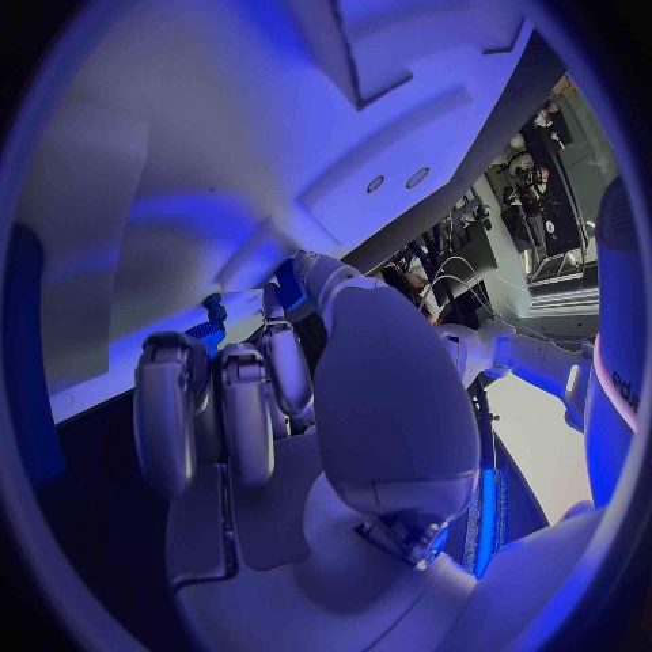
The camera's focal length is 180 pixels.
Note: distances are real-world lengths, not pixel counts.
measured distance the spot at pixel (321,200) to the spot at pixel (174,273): 8 cm.
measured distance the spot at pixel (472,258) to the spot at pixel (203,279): 149 cm.
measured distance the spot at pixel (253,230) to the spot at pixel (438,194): 29 cm.
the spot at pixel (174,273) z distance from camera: 7 cm.
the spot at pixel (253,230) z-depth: 9 cm.
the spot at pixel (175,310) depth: 10 cm.
